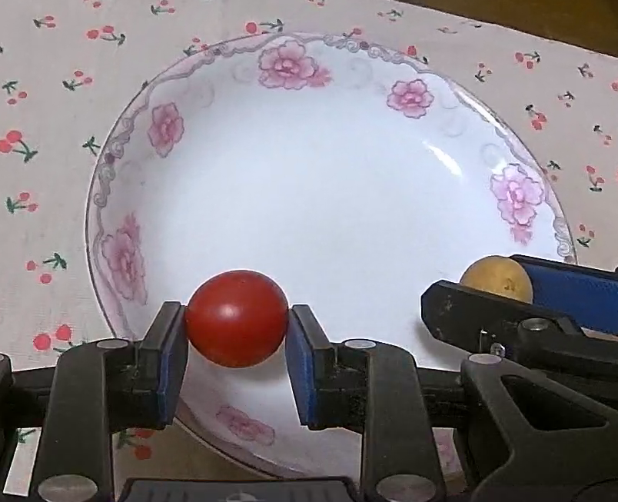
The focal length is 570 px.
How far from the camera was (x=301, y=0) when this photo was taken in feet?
0.971

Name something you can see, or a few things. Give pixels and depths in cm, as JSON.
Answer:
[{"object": "red tomato", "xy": [236, 317], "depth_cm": 14.6}]

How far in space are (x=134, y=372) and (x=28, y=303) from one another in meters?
0.099

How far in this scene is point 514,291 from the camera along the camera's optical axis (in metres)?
0.176

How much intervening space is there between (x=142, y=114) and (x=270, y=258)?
72 mm

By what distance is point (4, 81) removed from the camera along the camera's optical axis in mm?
227

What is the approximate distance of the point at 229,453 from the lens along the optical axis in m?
0.150

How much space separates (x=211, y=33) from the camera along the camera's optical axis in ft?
0.886

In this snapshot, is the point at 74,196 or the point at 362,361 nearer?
the point at 362,361

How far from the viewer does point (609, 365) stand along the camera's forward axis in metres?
0.112

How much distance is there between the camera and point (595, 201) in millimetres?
287

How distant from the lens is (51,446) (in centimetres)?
7.0

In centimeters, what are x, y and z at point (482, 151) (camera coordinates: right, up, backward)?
(7.8, 4.3, -24.7)

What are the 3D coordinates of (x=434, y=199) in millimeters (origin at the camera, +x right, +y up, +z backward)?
(55, 22, -247)

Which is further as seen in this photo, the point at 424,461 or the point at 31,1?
the point at 31,1

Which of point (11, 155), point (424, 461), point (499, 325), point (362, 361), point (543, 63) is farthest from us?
point (543, 63)

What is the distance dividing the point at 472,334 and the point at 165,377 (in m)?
0.094

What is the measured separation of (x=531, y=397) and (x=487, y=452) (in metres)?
0.014
